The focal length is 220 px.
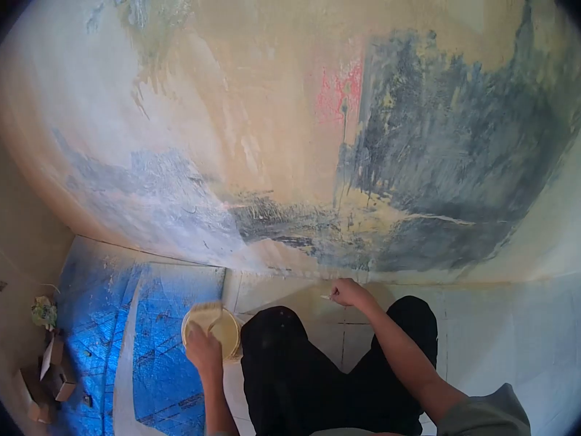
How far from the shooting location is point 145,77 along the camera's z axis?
0.257 m

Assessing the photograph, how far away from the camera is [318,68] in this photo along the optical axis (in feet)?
0.792

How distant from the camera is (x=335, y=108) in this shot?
28.6cm

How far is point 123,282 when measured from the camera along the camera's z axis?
0.851 metres

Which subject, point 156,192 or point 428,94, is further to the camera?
point 156,192

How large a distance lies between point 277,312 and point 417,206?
40.8 centimetres

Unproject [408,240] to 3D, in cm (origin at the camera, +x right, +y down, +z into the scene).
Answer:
(29.5, 5.4, 50.3)

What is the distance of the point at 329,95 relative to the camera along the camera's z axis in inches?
10.66

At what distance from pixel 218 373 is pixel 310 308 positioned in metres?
0.438

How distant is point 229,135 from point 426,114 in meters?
0.316

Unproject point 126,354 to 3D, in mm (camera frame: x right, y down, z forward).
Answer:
(-723, 586, 637)

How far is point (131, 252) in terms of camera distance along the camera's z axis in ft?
3.138

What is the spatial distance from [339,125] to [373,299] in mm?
366

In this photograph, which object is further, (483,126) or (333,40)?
(483,126)

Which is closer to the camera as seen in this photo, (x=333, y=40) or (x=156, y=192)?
(x=333, y=40)

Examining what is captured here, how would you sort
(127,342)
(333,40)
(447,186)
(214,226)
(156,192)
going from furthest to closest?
(127,342) → (214,226) → (156,192) → (447,186) → (333,40)

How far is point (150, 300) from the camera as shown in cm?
79.2

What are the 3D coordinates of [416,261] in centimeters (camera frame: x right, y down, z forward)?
(37.8, 12.9, 58.6)

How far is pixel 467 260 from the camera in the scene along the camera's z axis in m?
0.547

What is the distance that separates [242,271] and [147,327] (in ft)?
1.628

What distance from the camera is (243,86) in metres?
0.276

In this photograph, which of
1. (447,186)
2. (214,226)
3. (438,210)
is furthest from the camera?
(214,226)

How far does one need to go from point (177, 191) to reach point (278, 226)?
0.270 m
